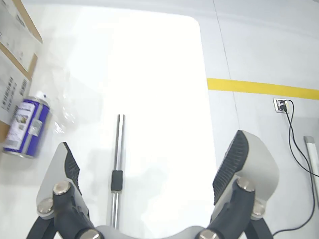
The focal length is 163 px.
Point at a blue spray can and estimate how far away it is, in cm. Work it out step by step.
Pixel: (27, 124)
Edges: (19, 155), (37, 98)
Apparent span = √((37 - 19)² + (155 - 98)²) = 60 px
Physical span ≈ 9.4 cm
Depth = focal length · physical span / apparent span = 163 · 9.4 / 60 = 25.5 cm
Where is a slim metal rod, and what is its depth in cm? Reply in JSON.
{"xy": [120, 145], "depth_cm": 29.2}
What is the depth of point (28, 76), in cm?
29.6
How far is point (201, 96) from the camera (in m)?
0.345
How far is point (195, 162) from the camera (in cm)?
30.2
